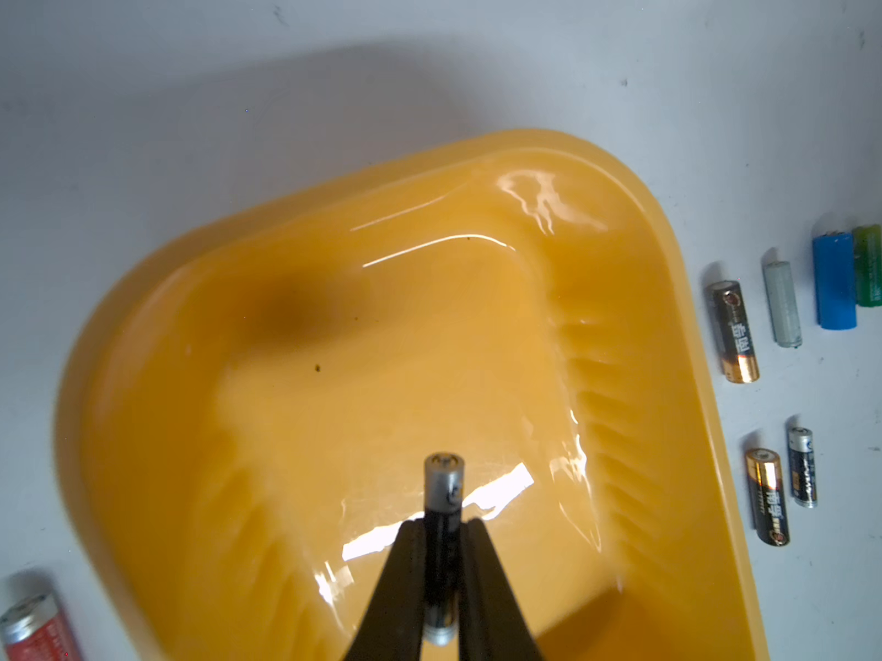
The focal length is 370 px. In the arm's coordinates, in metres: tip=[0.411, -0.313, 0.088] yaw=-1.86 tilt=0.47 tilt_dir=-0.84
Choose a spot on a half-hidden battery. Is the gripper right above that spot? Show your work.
Half-hidden battery: pixel (442, 483)
Spot straight below the gripper: (445, 534)
Offset right in the picture ≈ -0.003 m
Offset up in the picture ≈ 0.017 m
Picture right, in the arm's axes = (cos(yaw), sin(yaw)) = (cos(-1.86), sin(-1.86)) = (-0.285, -0.958)
Picture up, in the arm's axes = (-sin(yaw), cos(yaw)) = (0.958, -0.285)
Move = offset right · picture right + offset up · picture up = -0.003 · (-0.285, -0.958) + 0.017 · (0.958, -0.285) = (0.017, -0.002) m
New position = tip + move = (0.411, -0.313) + (0.017, -0.002) = (0.428, -0.315) m
Length of the move = √(0.017² + (-0.002)²) = 0.017 m
Lined up (within 0.02 m)? 0.017 < 0.02, so yes
